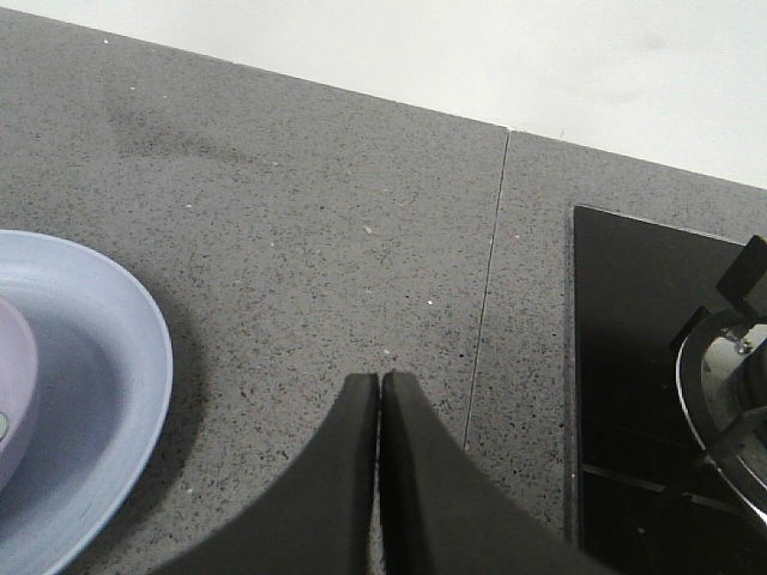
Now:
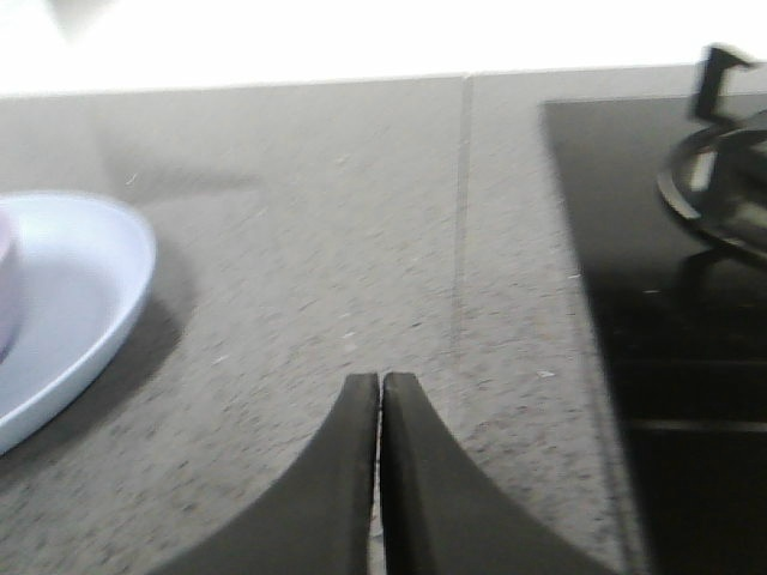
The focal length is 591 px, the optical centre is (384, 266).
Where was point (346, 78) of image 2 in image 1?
[384, 94]
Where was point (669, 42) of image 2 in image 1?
[718, 154]
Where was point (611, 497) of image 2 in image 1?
out of view
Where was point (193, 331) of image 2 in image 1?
[188, 472]
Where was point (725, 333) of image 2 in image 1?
out of view
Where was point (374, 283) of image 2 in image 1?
hidden
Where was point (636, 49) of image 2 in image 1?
[684, 152]
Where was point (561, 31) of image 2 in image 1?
[616, 114]
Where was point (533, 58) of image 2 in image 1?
[580, 130]
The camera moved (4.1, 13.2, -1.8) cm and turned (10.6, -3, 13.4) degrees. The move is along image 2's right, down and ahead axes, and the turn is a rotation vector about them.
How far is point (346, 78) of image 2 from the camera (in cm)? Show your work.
In image 1: (384, 94)
Lens distortion: small
Without the rotation = (384, 94) rotated by (-10.6, 3, -13.4) degrees = (388, 208)
Disparity in y = 208 - 78 = 130 px
Pixels from centre = 208 - 266 = -58 px
Depth = (focal length × move down - pixels from centre × move ahead) / disparity = (591 × 13.2 - (-58) × (-1.8)) / 130 = (7801.2 - 104.4) / 130 = 7696.8 / 130 = 59.2 cm
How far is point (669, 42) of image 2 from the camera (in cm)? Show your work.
In image 1: (718, 154)
Lens distortion: small
Without the rotation = (718, 154) rotated by (-10.6, 3, -13.4) degrees = (726, 185)
Disparity in y = 185 - 42 = 143 px
Pixels from centre = 185 - 266 = -81 px
Depth = (focal length × move down - pixels from centre × move ahead) / disparity = (591 × 13.2 - (-81) × (-1.8)) / 143 = (7801.2 - 145.8) / 143 = 7655.4 / 143 = 53.5 cm
